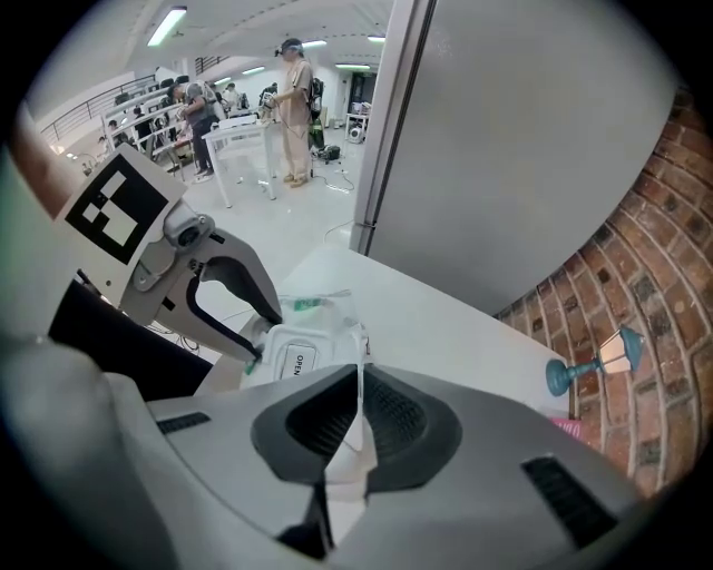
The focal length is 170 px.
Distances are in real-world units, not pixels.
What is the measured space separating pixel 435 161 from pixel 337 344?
0.351m

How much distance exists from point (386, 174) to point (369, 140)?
78mm

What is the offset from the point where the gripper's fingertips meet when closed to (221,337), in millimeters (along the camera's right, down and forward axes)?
(-113, -7, 10)

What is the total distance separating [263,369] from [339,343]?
76 millimetres

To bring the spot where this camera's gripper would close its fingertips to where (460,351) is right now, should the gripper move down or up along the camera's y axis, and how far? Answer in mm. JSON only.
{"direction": "down", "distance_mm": 44}

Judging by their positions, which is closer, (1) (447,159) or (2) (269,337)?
(2) (269,337)

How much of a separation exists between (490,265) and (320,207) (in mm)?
1655

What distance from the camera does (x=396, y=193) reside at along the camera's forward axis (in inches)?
13.55

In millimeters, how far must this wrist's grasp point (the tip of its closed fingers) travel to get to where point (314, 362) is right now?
57

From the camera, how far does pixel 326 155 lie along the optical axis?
238.9 centimetres

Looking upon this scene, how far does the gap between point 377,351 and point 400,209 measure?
1.039 feet

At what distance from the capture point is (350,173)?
2271 mm

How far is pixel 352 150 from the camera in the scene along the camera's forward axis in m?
2.949

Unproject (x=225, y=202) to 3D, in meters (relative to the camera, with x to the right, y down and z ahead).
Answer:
(-1.430, -0.865, 1.393)

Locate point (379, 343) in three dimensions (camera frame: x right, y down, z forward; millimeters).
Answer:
(23, 75, 204)

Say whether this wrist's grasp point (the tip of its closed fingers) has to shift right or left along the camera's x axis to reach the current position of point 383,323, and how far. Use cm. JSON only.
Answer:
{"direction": "right", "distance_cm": 3.8}

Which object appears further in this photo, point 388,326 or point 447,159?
point 447,159

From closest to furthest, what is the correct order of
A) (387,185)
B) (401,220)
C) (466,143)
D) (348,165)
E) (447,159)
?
(466,143), (447,159), (387,185), (401,220), (348,165)

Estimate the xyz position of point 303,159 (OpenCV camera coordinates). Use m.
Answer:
(-0.661, -1.431, 1.627)

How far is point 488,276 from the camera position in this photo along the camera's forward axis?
1.293 feet

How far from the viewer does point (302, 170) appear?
1.744m

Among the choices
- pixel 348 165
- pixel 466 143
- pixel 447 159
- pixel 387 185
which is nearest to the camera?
pixel 466 143

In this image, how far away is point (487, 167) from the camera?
0.228m

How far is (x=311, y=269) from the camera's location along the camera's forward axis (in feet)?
0.828

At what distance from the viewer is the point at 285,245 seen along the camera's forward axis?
1290 mm

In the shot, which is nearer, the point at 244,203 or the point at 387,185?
the point at 387,185

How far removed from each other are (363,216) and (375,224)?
41mm
